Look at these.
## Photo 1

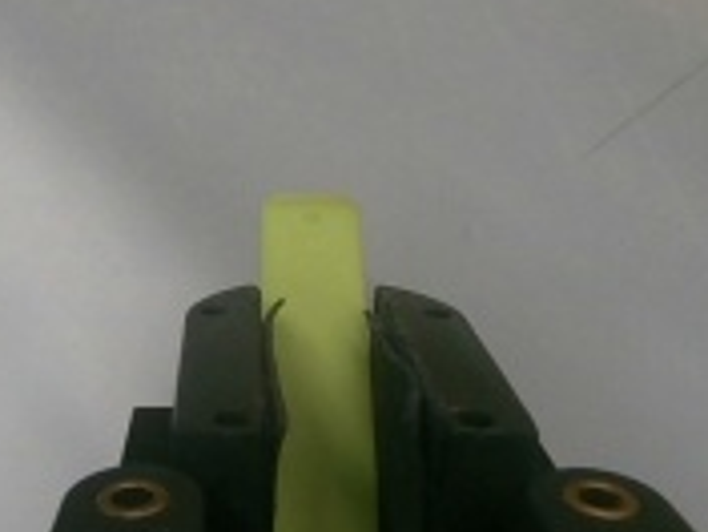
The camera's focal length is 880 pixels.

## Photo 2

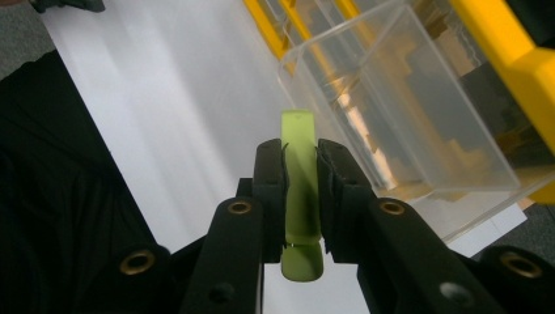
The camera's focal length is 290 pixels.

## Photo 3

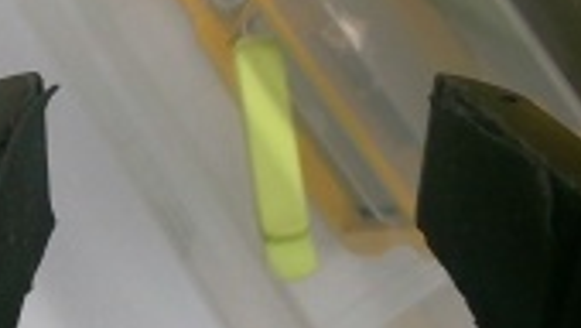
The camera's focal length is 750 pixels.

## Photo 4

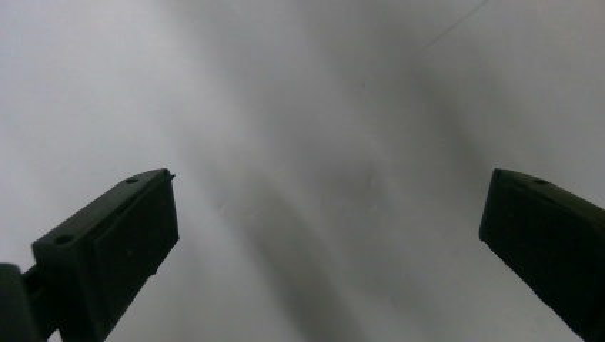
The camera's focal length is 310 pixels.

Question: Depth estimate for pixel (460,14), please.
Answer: Around 13.0 centimetres.

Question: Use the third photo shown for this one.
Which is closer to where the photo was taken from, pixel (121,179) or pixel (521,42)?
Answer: Pixel (521,42).

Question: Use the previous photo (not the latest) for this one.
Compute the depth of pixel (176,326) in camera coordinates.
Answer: Around 41.8 centimetres.

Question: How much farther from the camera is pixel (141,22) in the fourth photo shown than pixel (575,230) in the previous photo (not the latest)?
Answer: 5.3 centimetres.

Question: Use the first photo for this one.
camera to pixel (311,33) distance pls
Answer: Around 19.4 centimetres.

